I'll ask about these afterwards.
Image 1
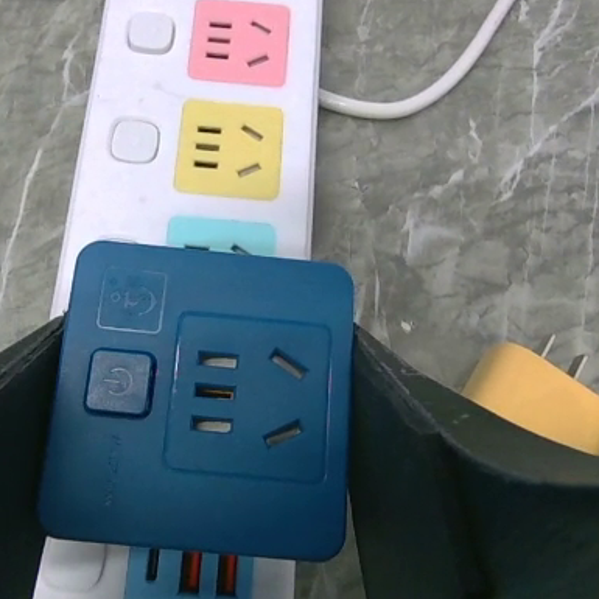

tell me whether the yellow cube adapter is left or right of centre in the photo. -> Right
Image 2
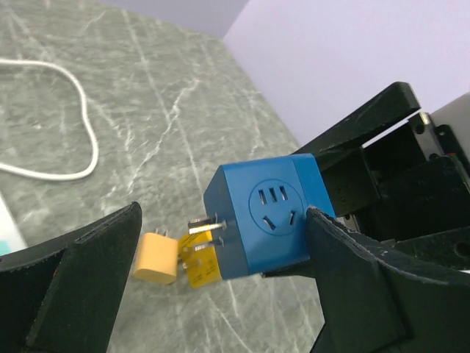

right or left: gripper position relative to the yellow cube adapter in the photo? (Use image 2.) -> Right
